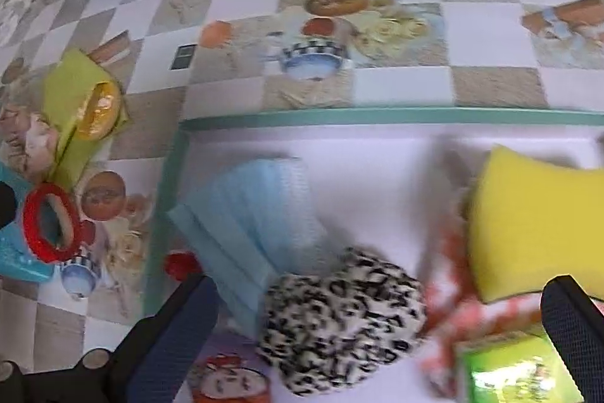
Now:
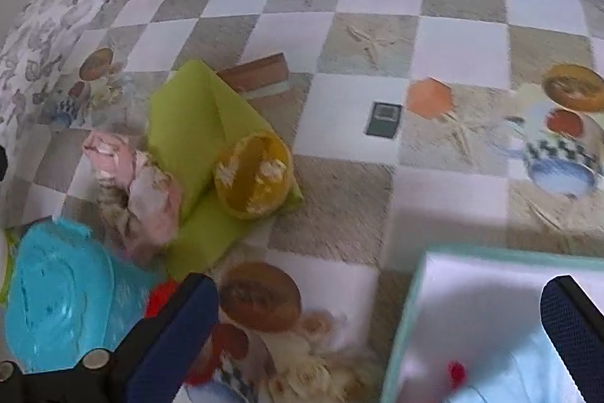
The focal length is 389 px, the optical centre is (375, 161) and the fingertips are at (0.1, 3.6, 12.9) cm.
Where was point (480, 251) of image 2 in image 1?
[219, 121]
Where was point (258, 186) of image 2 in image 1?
[96, 114]
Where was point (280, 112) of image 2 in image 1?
[122, 69]
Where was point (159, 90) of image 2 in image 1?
[51, 75]
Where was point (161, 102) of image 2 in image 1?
[51, 82]
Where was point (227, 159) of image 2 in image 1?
[82, 104]
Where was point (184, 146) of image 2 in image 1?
[62, 106]
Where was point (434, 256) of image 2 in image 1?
[188, 131]
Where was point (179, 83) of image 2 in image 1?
[63, 66]
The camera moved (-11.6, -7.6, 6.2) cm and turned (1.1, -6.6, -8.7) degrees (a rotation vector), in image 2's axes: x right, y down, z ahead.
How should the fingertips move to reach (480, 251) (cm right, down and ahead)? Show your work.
In image 1: (219, 121)
Lens distortion: too large to triangulate
Depth ≈ 17.5 cm
Right of the camera ≈ 4.9 cm
Down from the camera ≈ 4.2 cm
Offset = (right, down, depth) - fingertips = (4.9, 4.2, 17.5) - (0.1, 3.6, 12.9) = (4.8, 0.6, 4.6) cm
Would closing now pinch that exact spot? no
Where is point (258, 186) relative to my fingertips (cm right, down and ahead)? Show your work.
In image 1: (96, 114)
Lens distortion: too large to triangulate
Depth ≈ 20.8 cm
Right of the camera ≈ -6.5 cm
Down from the camera ≈ 1.4 cm
Offset = (right, down, depth) - fingertips = (-6.5, 1.4, 20.8) - (0.1, 3.6, 12.9) = (-6.6, -2.2, 7.9) cm
Would closing now pinch that exact spot? no
